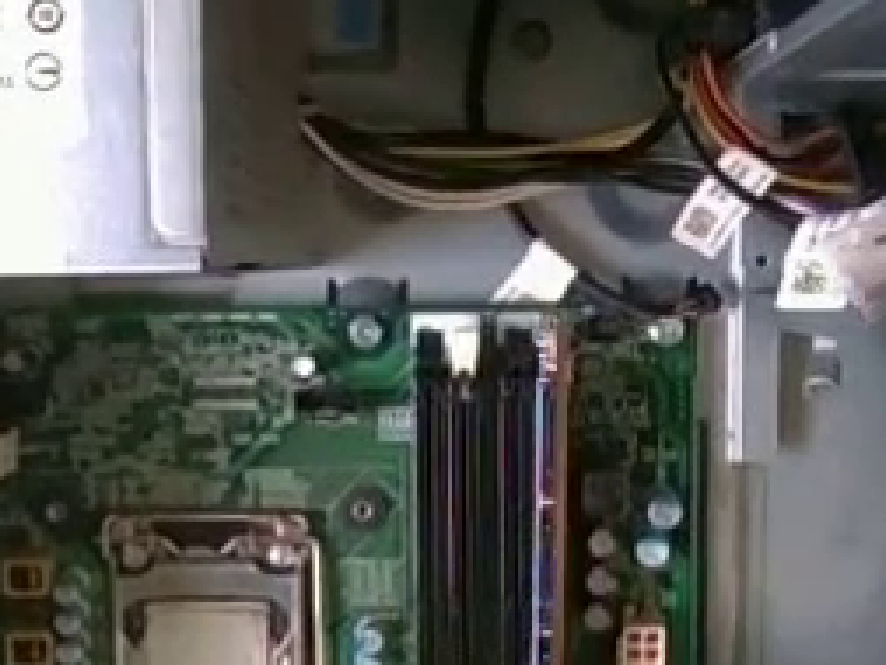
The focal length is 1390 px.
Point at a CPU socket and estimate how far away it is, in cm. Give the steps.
Position in the image: (215, 593)
Edge pixels: (117, 651), (323, 644)
Span in pixels = √((323 - 117)² + (651 - 644)²) = 206 px
True span ≈ 5.0 cm
Distance from the camera = focal length × true span / span in pixels = 1390 × 5.0 / 206 = 33.7 cm
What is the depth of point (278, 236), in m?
0.27
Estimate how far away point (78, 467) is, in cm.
33.8
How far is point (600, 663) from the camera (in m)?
0.33
